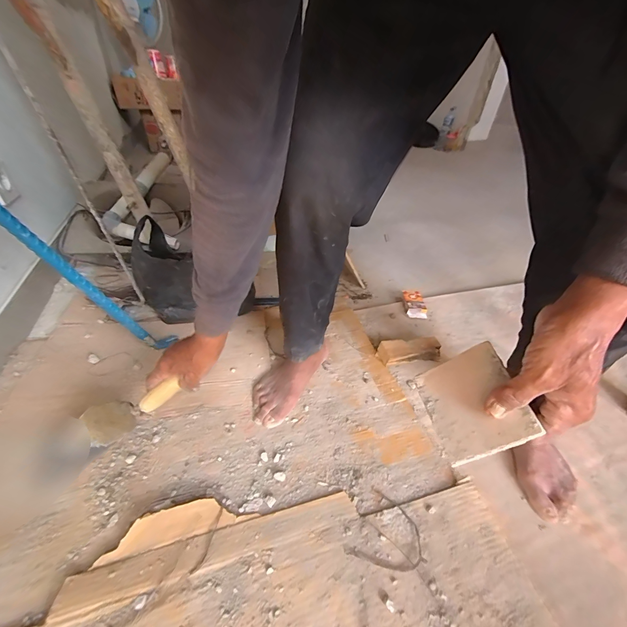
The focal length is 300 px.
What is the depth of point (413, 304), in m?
0.87
